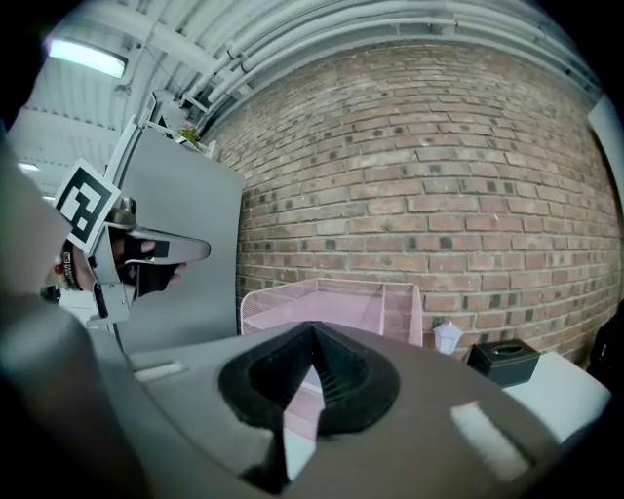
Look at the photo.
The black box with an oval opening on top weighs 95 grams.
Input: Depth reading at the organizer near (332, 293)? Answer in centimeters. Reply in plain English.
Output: The camera is 49.1 cm from the organizer near (332, 293).
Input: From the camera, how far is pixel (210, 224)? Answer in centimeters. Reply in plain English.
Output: About 52.8 cm from the camera.
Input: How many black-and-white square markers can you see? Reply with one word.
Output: One
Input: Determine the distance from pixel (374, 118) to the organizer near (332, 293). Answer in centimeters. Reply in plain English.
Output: They're about 69.9 cm apart.
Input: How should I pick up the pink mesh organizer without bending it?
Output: Hold it gently by its sturdy outer frame on both sides and lift it evenly, without squeezing the thin mesh.
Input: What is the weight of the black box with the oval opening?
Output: It weighs 95 grams.
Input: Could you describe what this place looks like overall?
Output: It is an indoor space with a brick wall, exposed pipes and a corrugated ceiling. A gripper fills the foreground, with a pink organizer and a black box on a white surface beyond it. On the left, a hand is holding another gripper-like device with a black-and-white square marker, in front of a large grey panel.
